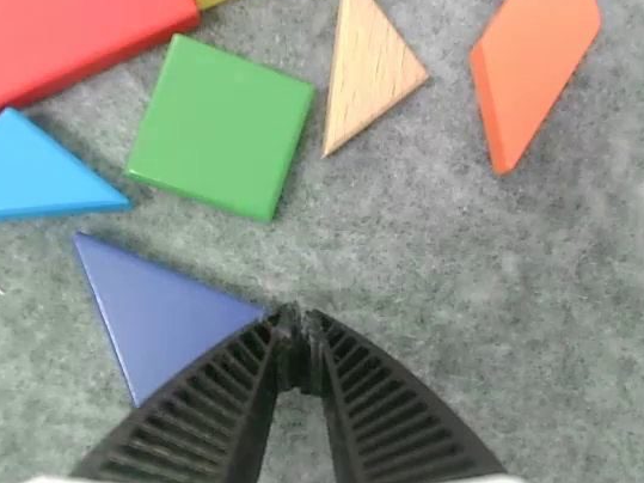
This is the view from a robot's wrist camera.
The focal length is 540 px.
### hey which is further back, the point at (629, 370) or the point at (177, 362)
the point at (629, 370)

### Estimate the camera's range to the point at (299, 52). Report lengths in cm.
14.2 cm

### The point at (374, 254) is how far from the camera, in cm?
14.1 cm

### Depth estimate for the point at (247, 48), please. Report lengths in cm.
14.0 cm

